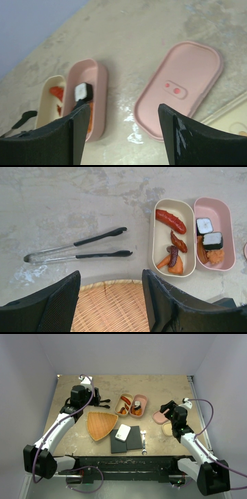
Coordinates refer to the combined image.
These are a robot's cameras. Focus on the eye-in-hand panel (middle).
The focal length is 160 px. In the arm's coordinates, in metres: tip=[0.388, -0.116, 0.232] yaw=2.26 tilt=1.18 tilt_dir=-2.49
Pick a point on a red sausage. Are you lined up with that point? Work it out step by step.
Red sausage: at (170, 220)
Going straight down, the gripper lands at: (108, 286)
Gap right in the picture ~ 0.147 m
Gap up in the picture ~ 0.160 m
Picture right, in the arm's axes = (cos(yaw), sin(yaw)) = (cos(2.26), sin(2.26)) = (-0.636, 0.772)
Picture up, in the arm's axes = (-sin(yaw), cos(yaw)) = (-0.772, -0.636)
Move = gap right * picture right + gap up * picture up = 0.147 * (-0.636, 0.772) + 0.160 * (-0.772, -0.636) = (-0.217, 0.012) m
Goal = tip + move = (0.388, -0.116) + (-0.217, 0.012) = (0.171, -0.104) m
Length of the move = sqrt((-0.217)**2 + 0.012**2) = 0.217 m
Lined up (within 0.02 m)? 0.217 >= 0.02, so no
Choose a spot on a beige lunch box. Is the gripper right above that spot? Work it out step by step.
Beige lunch box: at (162, 239)
Going straight down, the gripper lands at: (108, 286)
Gap right in the picture ~ 0.131 m
Gap up in the picture ~ 0.119 m
Picture right, in the arm's axes = (cos(yaw), sin(yaw)) = (cos(2.26), sin(2.26)) = (-0.636, 0.772)
Picture up, in the arm's axes = (-sin(yaw), cos(yaw)) = (-0.772, -0.636)
Move = gap right * picture right + gap up * picture up = 0.131 * (-0.636, 0.772) + 0.119 * (-0.772, -0.636) = (-0.175, 0.025) m
Goal = tip + move = (0.388, -0.116) + (-0.175, 0.025) = (0.213, -0.091) m
Length of the move = sqrt((-0.175)**2 + 0.025**2) = 0.177 m
Lined up (within 0.02 m)? 0.177 >= 0.02, so no
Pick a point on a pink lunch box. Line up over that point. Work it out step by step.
Pink lunch box: at (220, 212)
Going straight down, the gripper lands at: (108, 286)
Gap right in the picture ~ 0.296 m
Gap up in the picture ~ 0.202 m
Picture right, in the arm's axes = (cos(yaw), sin(yaw)) = (cos(2.26), sin(2.26)) = (-0.636, 0.772)
Picture up, in the arm's axes = (-sin(yaw), cos(yaw)) = (-0.772, -0.636)
Move = gap right * picture right + gap up * picture up = 0.296 * (-0.636, 0.772) + 0.202 * (-0.772, -0.636) = (-0.344, 0.100) m
Goal = tip + move = (0.388, -0.116) + (-0.344, 0.100) = (0.044, -0.016) m
Length of the move = sqrt((-0.344)**2 + 0.100**2) = 0.358 m
Lined up before the move (within 0.02 m)? 0.358 >= 0.02, so no
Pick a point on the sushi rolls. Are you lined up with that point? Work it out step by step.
Sushi rolls: at (204, 225)
Going straight down, the gripper lands at: (108, 286)
Gap right in the picture ~ 0.238 m
Gap up in the picture ~ 0.154 m
Picture right, in the arm's axes = (cos(yaw), sin(yaw)) = (cos(2.26), sin(2.26)) = (-0.636, 0.772)
Picture up, in the arm's axes = (-sin(yaw), cos(yaw)) = (-0.772, -0.636)
Move = gap right * picture right + gap up * picture up = 0.238 * (-0.636, 0.772) + 0.154 * (-0.772, -0.636) = (-0.270, 0.086) m
Goal = tip + move = (0.388, -0.116) + (-0.270, 0.086) = (0.118, -0.030) m
Length of the move = sqrt((-0.270)**2 + 0.086**2) = 0.283 m
Lined up (within 0.02 m)? 0.283 >= 0.02, so no
